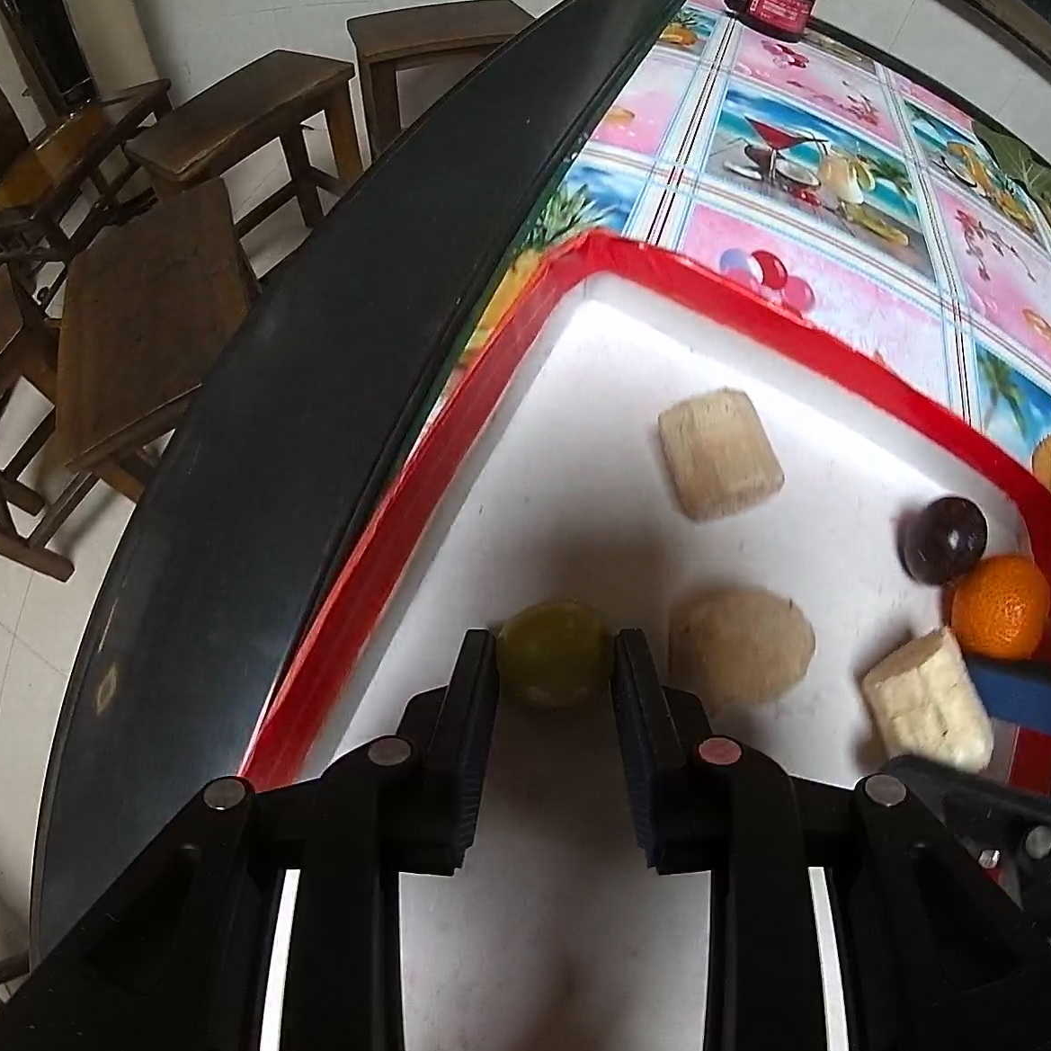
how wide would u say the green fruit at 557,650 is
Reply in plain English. About 1 inch.
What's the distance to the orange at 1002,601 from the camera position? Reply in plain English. Maybe 5 inches.
